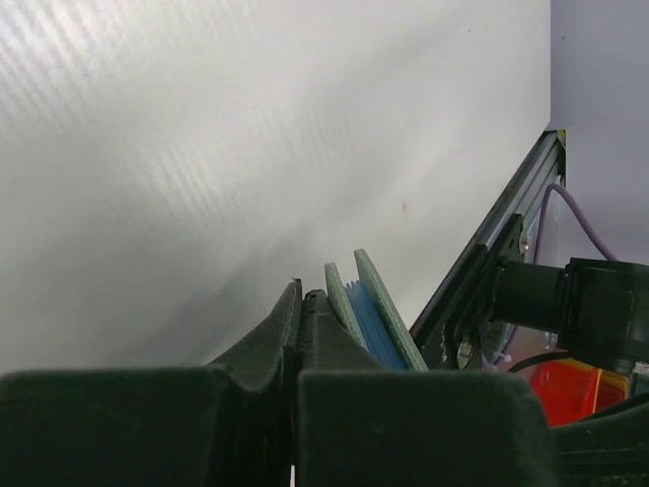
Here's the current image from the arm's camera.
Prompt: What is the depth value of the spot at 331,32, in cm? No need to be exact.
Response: 18 cm.

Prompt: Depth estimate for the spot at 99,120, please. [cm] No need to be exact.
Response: 11 cm.

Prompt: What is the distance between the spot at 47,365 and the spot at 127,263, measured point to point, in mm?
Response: 35 mm.

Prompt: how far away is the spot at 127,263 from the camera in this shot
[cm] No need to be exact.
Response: 12 cm.

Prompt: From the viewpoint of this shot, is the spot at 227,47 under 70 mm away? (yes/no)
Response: No.

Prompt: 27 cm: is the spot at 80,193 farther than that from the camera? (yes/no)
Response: No.

